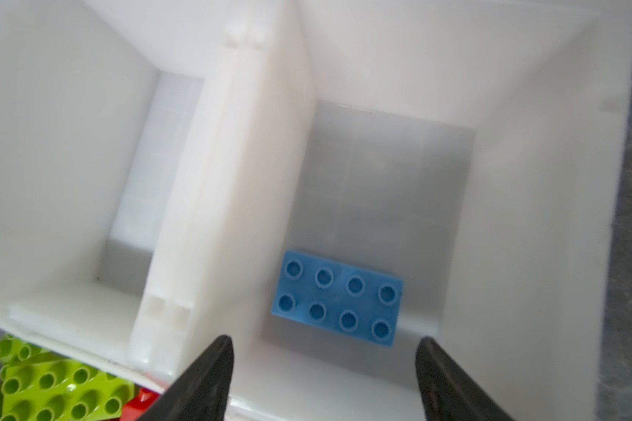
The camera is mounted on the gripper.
Input: I'm aiming for the green brick at (x=58, y=392): left or right from here?
Output: left
Input: If I wanted my jaws lined up with the blue studded plastic brick at (x=334, y=296), how far would I slide sideways?
Output: right by 0.5 cm
Input: Does pointing the jaws straight at the green brick at (x=58, y=392) require an upward or a downward shift in the gripper camera image?
Output: down
